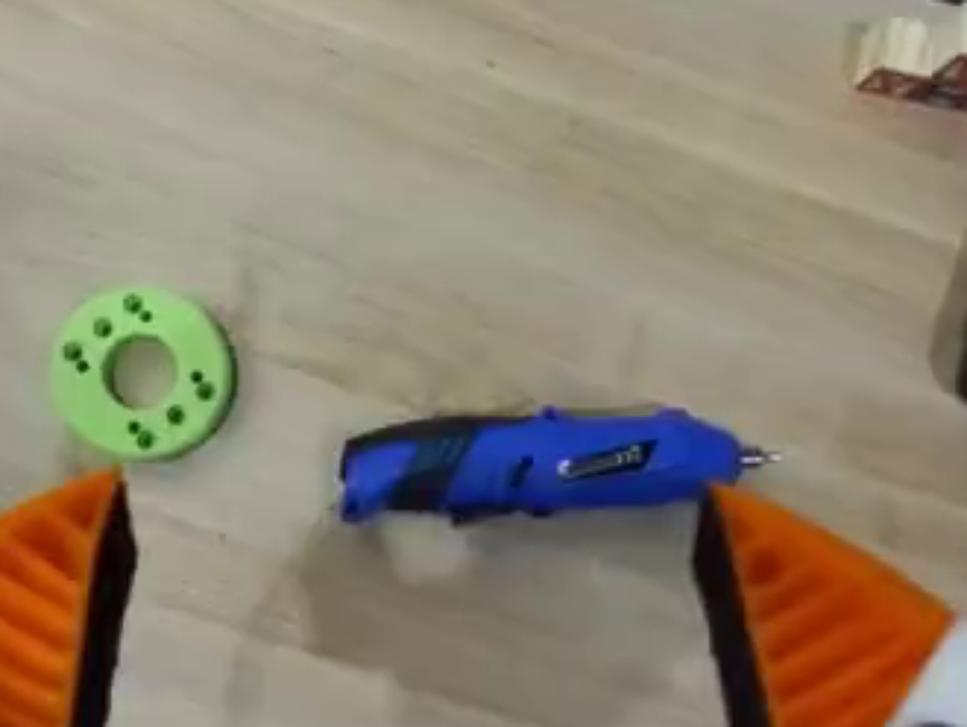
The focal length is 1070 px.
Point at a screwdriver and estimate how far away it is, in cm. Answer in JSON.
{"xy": [546, 467], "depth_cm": 52.1}
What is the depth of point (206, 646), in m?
0.55
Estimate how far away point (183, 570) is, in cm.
55.0
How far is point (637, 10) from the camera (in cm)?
58.5
